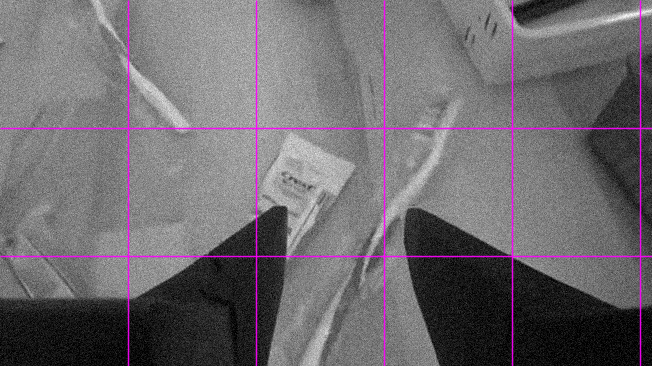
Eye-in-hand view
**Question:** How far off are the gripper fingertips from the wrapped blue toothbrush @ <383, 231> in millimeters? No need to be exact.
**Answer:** around 78 mm

